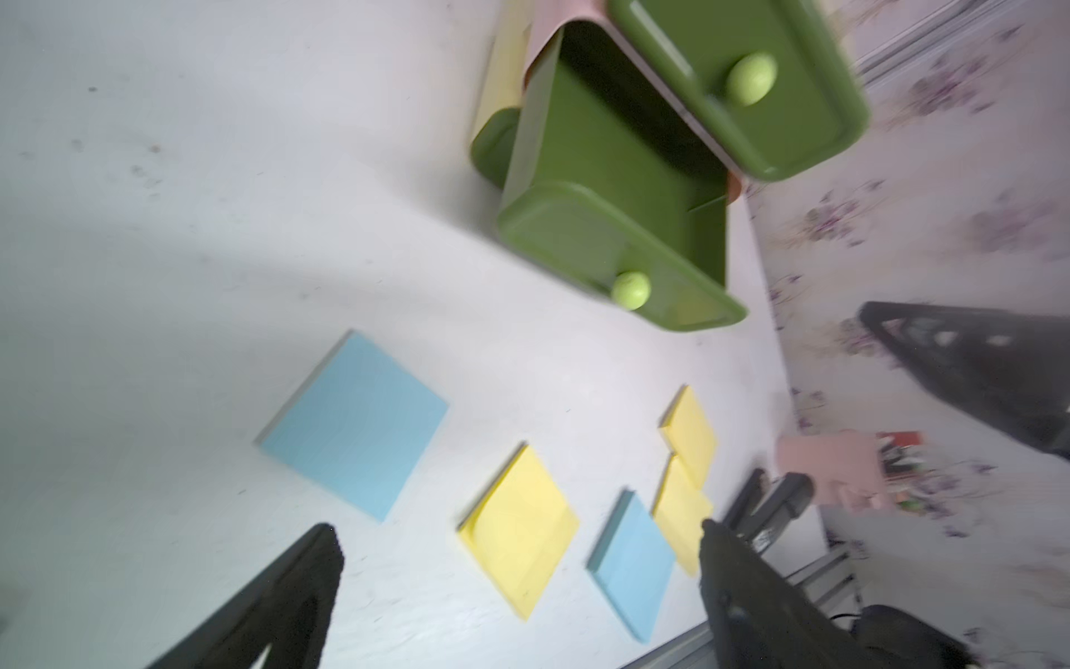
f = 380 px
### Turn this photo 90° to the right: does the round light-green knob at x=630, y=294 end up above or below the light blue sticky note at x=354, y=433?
below

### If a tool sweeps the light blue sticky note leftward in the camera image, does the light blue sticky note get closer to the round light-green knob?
no

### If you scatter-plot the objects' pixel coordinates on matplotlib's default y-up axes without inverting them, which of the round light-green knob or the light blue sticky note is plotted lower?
the round light-green knob

